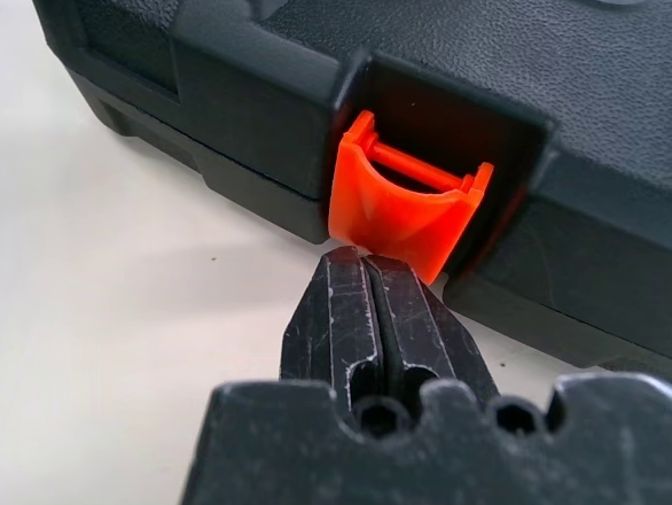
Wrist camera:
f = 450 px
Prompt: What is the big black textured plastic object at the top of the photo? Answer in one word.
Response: Case

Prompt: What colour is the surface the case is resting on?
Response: The surface is white.

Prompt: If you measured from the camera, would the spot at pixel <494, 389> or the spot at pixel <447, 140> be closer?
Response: spot at pixel <494, 389>

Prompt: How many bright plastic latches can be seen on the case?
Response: There is one latch.

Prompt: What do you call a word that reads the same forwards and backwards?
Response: A palindrome

